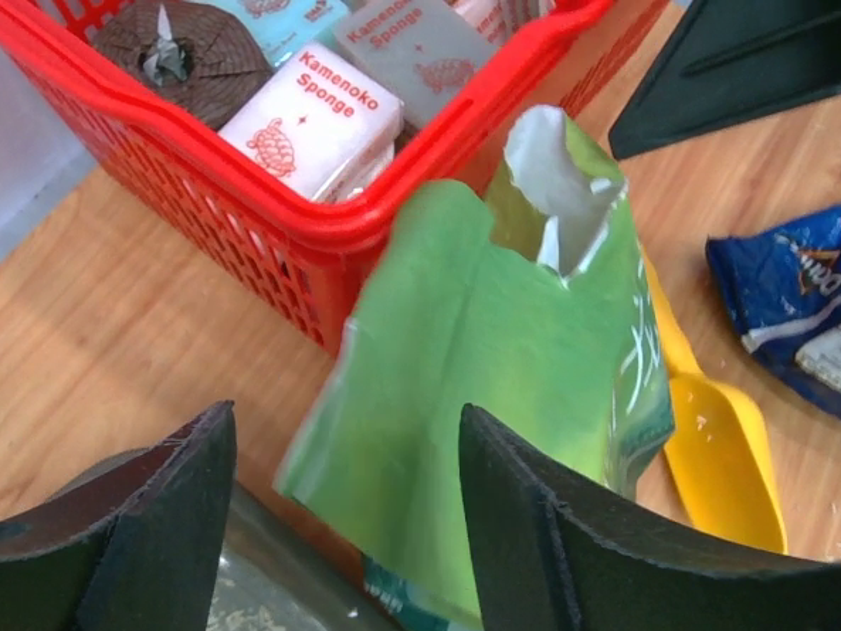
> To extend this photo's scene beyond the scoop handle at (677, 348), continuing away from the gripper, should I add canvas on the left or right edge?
right
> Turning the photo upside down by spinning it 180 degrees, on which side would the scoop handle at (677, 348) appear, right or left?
left
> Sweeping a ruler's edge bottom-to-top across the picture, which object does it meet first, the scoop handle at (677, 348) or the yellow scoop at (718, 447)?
the yellow scoop
